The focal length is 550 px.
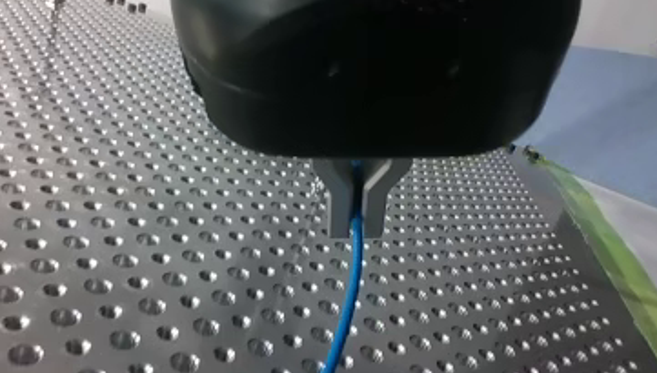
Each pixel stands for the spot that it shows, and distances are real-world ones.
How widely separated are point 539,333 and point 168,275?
0.18 m

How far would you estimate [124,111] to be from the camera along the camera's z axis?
35.4 cm

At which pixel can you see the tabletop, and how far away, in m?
(104, 244), 0.213 m

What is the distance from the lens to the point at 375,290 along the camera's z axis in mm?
252

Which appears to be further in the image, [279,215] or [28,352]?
[279,215]

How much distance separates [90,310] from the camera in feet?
0.58

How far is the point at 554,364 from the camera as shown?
0.25 metres

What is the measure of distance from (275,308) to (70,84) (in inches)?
9.64

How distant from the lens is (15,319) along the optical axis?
0.16 m

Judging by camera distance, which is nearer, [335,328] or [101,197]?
[335,328]

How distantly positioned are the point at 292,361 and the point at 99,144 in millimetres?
175

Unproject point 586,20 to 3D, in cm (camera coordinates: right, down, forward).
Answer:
(56.4, -36.1, 124.4)

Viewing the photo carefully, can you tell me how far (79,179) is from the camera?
9.99 inches

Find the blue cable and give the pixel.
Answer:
(348, 302)

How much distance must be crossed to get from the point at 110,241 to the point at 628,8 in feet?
4.30

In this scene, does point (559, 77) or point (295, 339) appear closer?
point (295, 339)

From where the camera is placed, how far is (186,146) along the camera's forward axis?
0.34 meters

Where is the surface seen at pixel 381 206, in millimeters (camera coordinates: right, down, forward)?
(15, 6, 159)

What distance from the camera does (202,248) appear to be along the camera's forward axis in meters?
0.23
